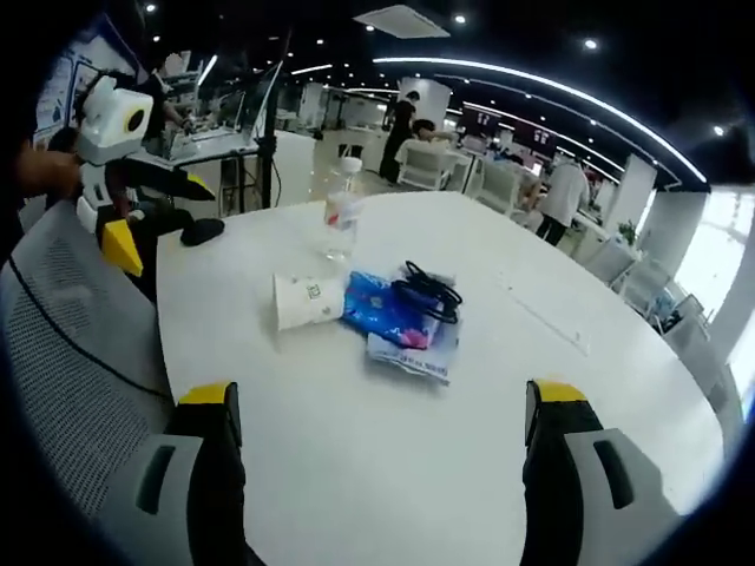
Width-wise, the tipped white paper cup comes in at 5.4 cm.
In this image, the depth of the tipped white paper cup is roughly 27.2 cm.
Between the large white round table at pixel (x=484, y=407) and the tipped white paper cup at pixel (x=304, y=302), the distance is 24.8 cm.
